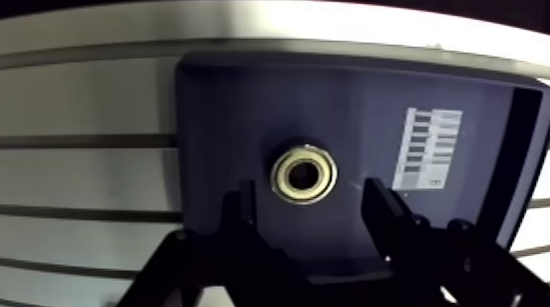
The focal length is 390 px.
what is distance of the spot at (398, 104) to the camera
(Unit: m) 0.19 m
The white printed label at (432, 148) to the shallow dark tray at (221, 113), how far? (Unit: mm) 119 mm
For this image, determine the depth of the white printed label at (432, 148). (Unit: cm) 21 cm
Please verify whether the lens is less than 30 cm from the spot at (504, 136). Yes
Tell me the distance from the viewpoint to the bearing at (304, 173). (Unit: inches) 8 in
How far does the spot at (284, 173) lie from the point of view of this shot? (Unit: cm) 19 cm
